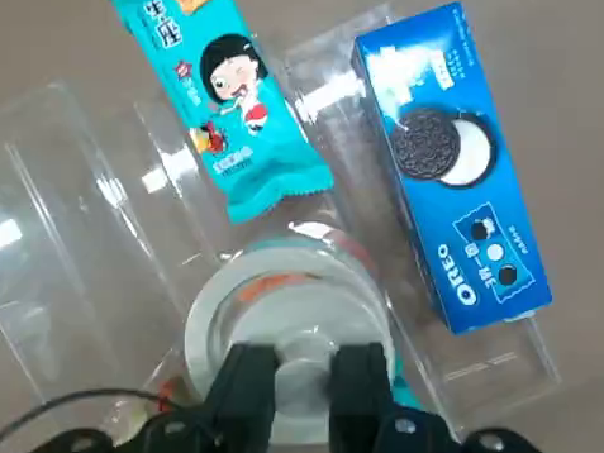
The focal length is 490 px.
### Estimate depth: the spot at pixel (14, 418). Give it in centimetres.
~38.6 centimetres

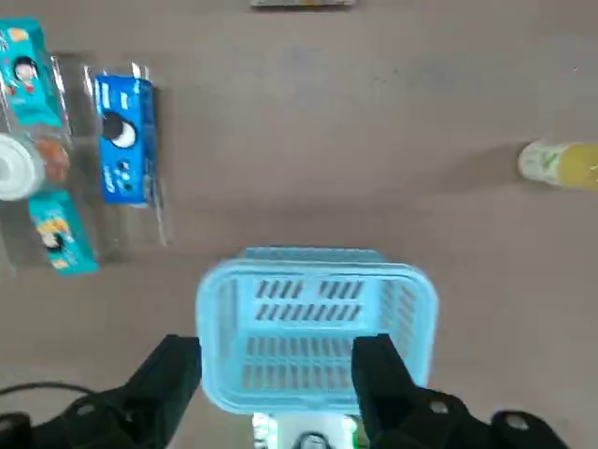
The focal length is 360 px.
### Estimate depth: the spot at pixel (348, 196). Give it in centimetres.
~62.2 centimetres

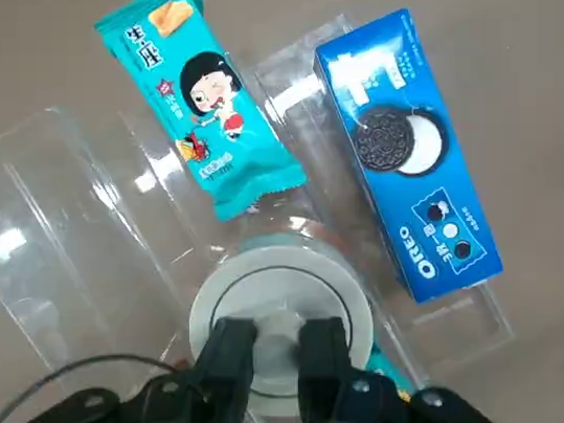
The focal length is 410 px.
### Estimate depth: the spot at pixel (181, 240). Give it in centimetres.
~34.2 centimetres

